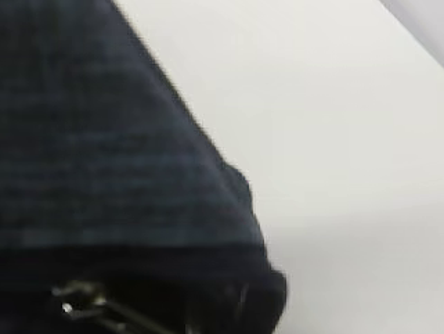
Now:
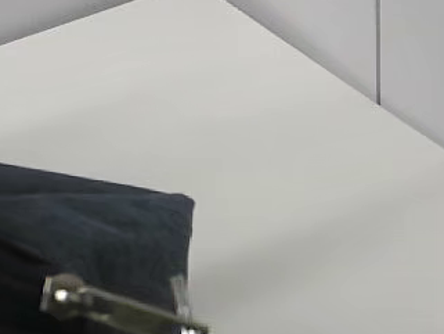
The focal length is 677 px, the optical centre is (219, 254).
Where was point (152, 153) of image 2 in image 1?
[199, 79]
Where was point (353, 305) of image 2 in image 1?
out of view
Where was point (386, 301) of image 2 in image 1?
out of view
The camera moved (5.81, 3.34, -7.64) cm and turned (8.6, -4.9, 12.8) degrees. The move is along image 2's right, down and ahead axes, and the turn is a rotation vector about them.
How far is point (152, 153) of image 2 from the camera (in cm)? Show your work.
Match in image 1: (199, 79)
Lens distortion: small
Corrected for the turn = (199, 79) rotated by (-8.6, 4.9, -12.8) degrees = (230, 186)
Parallax in x = 230 - 152 = 78 px
Pixels from centre = 230 - 219 = 11 px
Depth = (focal length * move right - pixels from centre * move ahead) / parallax = (677 * 5.81 - 11 * (-7.64)) / 78 = (3933.37 - (-84.04)) / 78 = 4017.41 / 78 = 51.5 cm
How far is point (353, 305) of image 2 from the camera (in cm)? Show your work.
Match in image 1: out of view, so can't triangulate
Depth by eye ~ 36.0 cm
